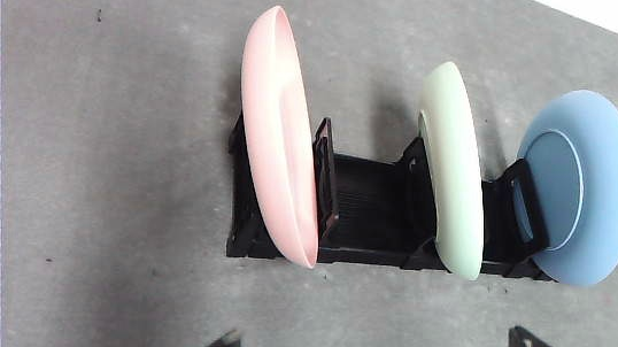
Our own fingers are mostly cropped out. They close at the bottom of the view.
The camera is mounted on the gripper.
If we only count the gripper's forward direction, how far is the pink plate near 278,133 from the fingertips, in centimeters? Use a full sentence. Looking down the gripper's axis, the fingertips are behind the pink plate near 278,133 by 21.3 cm.
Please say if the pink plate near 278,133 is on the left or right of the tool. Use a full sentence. Measured against the claw, the pink plate near 278,133 lies left.
